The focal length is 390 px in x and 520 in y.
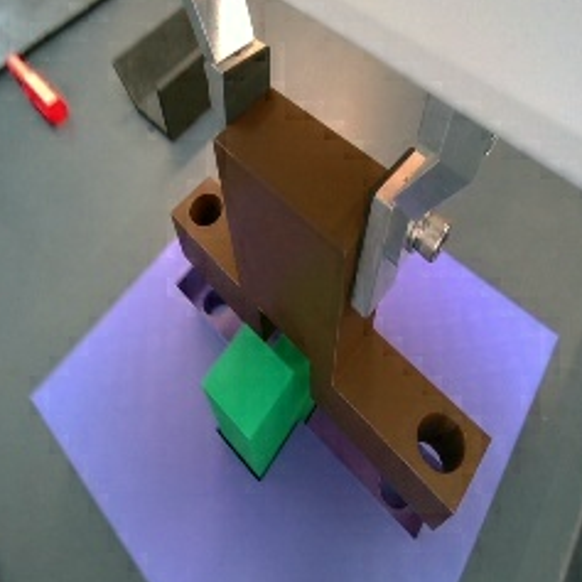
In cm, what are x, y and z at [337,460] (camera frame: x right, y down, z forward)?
(2.5, 7.0, 21.0)

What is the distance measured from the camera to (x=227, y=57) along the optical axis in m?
0.145

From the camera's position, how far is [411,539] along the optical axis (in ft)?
0.635

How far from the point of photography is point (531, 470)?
0.848 feet

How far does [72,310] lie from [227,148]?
236 millimetres

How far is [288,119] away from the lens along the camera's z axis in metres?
0.152

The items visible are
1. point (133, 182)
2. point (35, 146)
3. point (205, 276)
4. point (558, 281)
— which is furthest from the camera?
point (35, 146)

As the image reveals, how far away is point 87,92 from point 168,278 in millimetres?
282

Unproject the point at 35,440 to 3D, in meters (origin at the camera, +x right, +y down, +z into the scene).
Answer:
(-0.185, 0.082, 0.269)

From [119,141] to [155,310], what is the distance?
21.5cm

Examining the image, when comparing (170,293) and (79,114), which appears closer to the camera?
(170,293)

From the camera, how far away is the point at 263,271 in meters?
0.174

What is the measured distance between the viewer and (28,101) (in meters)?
0.426

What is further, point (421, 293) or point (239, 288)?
point (421, 293)

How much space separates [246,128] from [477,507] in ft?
0.595

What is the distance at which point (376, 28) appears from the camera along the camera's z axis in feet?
0.229

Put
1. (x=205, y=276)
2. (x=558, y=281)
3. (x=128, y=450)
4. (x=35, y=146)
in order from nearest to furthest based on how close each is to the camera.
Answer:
(x=128, y=450)
(x=205, y=276)
(x=558, y=281)
(x=35, y=146)

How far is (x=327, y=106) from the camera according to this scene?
1.350ft

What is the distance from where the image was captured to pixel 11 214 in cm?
35.7

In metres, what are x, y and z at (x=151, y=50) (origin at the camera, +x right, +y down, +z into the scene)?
(-0.152, -0.196, 0.412)

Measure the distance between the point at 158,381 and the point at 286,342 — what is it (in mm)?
92

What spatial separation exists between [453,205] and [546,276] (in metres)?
0.086

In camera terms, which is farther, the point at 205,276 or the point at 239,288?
the point at 205,276
